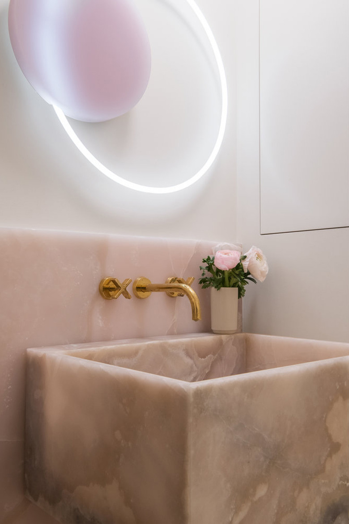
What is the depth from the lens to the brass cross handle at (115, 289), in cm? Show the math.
Edges: (99, 283), (131, 282)
Actual size across the line of sight: about 6.9 cm
Size in the image = sqrt((131 - 99)^2 + (283 - 282)^2) = 32 px
Focal length: about 480 px
Depth = focal length * actual size / size in the image = 480 * 6.9 / 32 = 103.5 cm
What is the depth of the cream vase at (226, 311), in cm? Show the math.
Edges: (224, 287), (224, 334)
Actual size across the line of sight: about 12.0 cm
Size in the image = 334 - 287 = 47 px
Depth = focal length * actual size / size in the image = 480 * 12.0 / 47 = 122.6 cm
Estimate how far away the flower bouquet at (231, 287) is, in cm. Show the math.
Edges: (228, 244), (228, 333)
Actual size across the line of sight: about 23.0 cm
Size in the image = 333 - 244 = 89 px
Depth = focal length * actual size / size in the image = 480 * 23.0 / 89 = 124.0 cm
